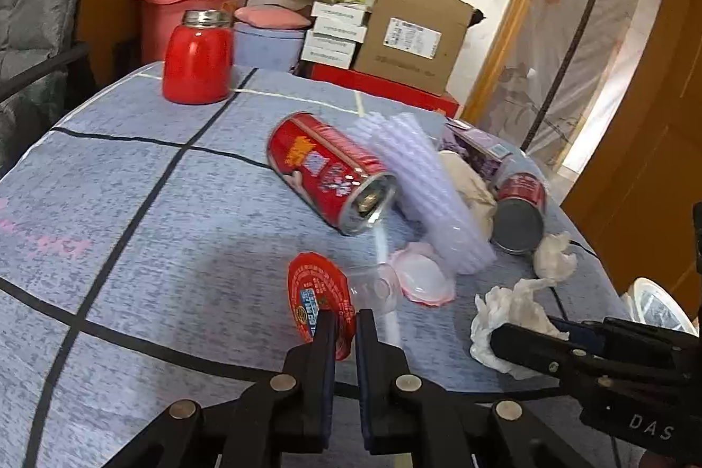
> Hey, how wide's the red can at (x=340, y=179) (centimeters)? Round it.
5
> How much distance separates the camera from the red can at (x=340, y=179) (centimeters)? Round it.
19
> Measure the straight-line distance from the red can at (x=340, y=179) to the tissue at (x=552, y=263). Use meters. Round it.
0.18
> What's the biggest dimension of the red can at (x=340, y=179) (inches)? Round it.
4
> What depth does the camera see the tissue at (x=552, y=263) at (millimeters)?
224
